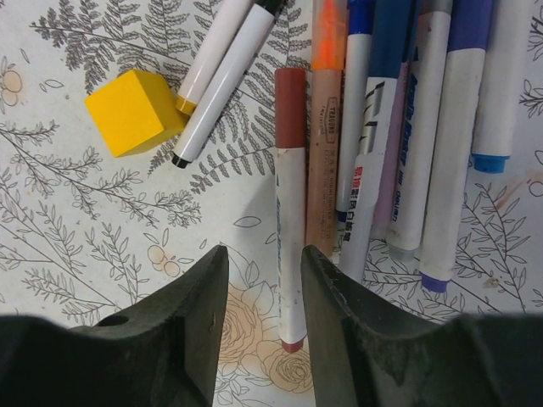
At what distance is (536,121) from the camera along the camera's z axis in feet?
0.454

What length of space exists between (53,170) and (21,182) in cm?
2.1

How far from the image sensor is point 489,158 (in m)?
0.134

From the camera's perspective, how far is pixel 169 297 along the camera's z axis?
9.0 cm

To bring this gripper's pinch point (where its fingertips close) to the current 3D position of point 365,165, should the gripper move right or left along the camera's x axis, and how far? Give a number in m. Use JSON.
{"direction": "right", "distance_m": 0.037}

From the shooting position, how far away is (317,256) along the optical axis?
125 mm

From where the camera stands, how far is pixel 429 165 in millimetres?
139

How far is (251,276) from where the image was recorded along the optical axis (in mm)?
172

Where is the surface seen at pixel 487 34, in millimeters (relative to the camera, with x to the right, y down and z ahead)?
(75, -58, 127)

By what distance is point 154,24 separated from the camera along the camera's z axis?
0.502 ft

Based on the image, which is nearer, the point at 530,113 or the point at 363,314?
the point at 363,314

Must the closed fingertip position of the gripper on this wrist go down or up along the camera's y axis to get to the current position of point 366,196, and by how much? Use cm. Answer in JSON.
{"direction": "up", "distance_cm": 2.3}

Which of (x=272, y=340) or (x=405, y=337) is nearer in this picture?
(x=405, y=337)

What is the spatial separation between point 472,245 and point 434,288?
24mm

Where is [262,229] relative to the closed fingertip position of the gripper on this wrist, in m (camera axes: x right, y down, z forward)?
(-0.001, -0.008, 0.017)

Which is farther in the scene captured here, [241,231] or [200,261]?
[241,231]

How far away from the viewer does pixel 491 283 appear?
0.155 metres

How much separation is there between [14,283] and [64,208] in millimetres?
58

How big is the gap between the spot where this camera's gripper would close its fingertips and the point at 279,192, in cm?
2.6

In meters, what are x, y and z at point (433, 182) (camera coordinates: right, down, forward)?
(0.062, -0.008, 0.141)

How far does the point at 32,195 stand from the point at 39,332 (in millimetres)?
179

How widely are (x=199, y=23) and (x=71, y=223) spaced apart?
0.114m

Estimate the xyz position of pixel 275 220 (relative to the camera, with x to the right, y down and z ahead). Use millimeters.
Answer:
(2, 8, 164)

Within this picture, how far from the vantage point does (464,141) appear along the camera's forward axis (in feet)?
0.438

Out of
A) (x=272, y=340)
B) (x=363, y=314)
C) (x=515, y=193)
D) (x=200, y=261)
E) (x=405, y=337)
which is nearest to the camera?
(x=405, y=337)

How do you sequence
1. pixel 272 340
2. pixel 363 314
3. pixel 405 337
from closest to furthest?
pixel 405 337, pixel 363 314, pixel 272 340

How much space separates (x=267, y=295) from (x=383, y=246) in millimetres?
58
